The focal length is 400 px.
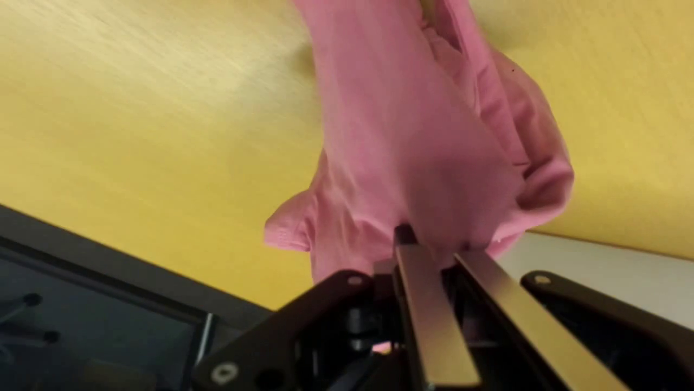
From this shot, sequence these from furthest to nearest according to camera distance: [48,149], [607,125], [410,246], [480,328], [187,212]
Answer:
[187,212]
[48,149]
[607,125]
[410,246]
[480,328]

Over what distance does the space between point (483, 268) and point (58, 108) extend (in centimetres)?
40.2

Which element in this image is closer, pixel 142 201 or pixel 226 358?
pixel 226 358

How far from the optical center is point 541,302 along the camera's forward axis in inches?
4.58

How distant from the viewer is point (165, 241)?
526mm

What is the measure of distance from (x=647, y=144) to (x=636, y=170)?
0.112 feet

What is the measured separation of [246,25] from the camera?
294 millimetres

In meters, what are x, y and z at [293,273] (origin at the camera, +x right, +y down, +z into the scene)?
(-0.080, 0.110, 0.576)

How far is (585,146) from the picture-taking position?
362 millimetres

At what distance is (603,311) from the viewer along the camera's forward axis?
4.16 inches

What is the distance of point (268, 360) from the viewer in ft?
0.280

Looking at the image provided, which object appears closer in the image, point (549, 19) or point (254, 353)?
point (254, 353)

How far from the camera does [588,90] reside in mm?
318

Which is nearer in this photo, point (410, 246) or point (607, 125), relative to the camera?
point (410, 246)

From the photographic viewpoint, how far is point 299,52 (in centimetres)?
30.8

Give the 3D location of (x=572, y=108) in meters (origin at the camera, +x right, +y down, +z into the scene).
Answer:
(0.186, -0.074, 0.332)

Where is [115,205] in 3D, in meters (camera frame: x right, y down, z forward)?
(-0.276, 0.009, 0.470)

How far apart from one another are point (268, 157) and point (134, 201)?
0.185 metres

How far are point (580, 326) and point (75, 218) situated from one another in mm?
556

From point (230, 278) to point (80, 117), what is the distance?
0.307m

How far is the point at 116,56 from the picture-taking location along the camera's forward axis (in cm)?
31.9

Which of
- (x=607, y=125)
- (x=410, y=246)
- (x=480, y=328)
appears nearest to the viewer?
(x=480, y=328)

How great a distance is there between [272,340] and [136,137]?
0.361 meters
